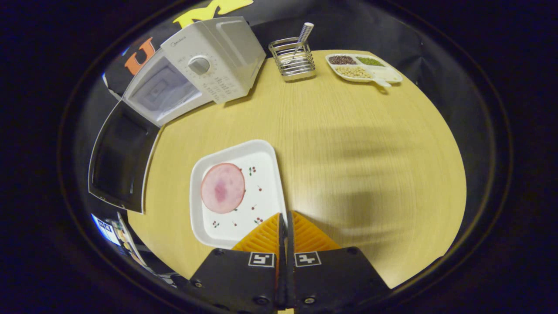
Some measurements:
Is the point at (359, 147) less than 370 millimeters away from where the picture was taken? yes
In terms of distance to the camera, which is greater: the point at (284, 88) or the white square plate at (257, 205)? point at (284, 88)
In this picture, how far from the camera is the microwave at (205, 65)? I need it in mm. 160
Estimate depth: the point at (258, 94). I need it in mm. 264
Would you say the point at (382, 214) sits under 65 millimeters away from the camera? no
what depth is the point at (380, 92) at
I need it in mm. 177
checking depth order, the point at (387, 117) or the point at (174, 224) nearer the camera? point at (387, 117)
